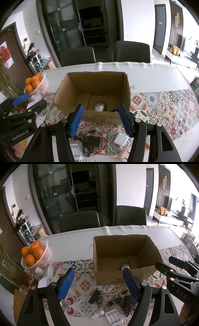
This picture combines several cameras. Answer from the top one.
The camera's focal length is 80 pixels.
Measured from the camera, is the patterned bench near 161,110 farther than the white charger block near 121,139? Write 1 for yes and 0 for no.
1
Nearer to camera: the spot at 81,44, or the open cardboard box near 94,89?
open cardboard box near 94,89
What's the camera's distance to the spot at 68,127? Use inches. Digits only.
2.7
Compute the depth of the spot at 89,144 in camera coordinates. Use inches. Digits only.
8.5
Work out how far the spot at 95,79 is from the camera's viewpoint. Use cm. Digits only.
30.7
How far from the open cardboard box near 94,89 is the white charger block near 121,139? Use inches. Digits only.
9.5
